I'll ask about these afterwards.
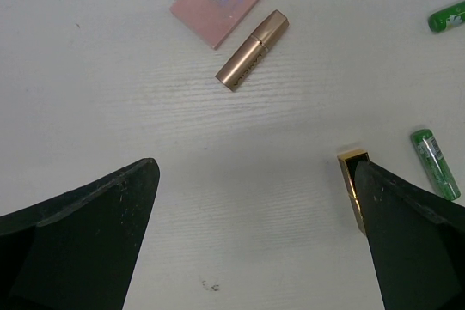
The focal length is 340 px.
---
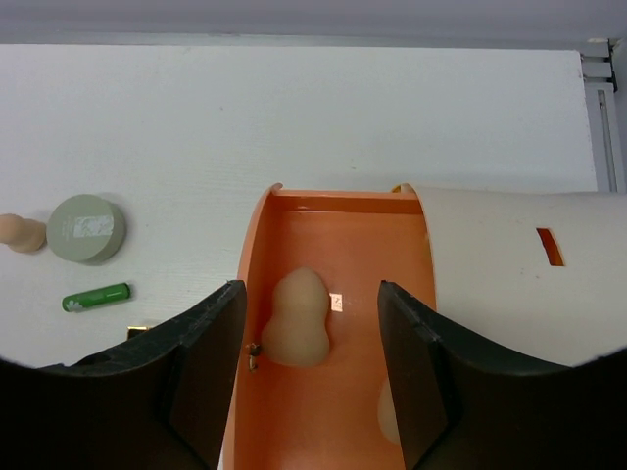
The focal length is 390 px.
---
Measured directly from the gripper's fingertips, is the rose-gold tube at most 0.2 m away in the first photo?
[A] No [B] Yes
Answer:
B
